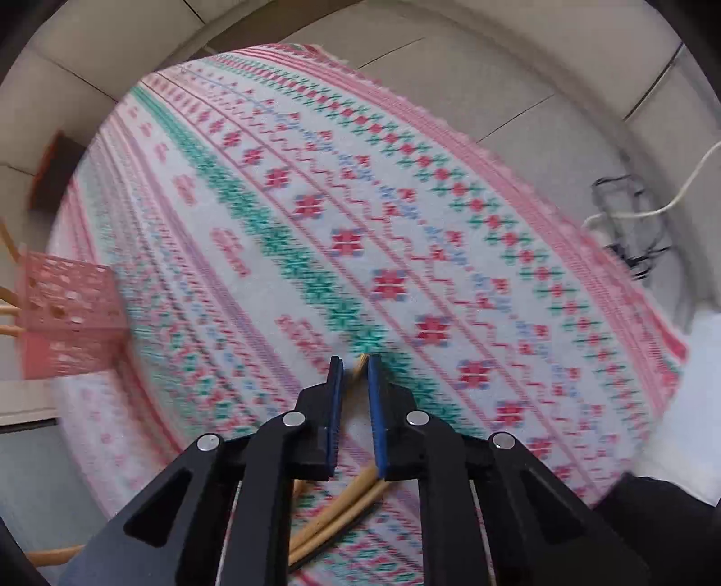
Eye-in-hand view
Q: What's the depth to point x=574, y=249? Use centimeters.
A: 10.4 centimeters.
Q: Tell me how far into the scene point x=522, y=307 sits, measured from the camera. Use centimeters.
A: 10.9 centimeters.
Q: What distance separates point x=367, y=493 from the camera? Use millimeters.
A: 117 millimeters.
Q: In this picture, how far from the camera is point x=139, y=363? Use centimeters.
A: 15.6 centimeters.
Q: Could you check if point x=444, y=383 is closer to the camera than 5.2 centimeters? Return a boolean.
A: False
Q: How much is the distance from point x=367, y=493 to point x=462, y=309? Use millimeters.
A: 103 millimeters.
